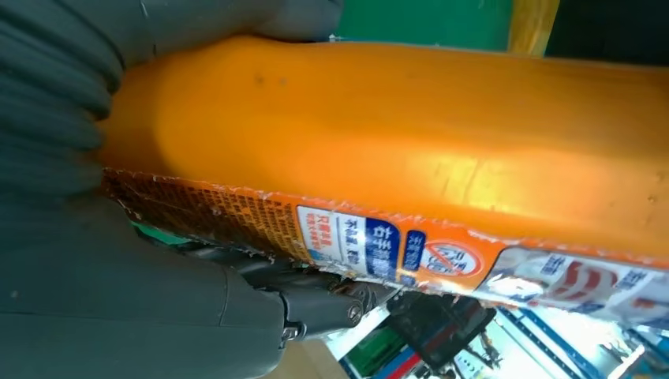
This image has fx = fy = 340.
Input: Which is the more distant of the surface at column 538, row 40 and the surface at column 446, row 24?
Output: surface at column 538, row 40
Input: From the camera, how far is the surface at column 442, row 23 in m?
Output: 0.358
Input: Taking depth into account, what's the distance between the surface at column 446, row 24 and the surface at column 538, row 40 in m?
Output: 0.175
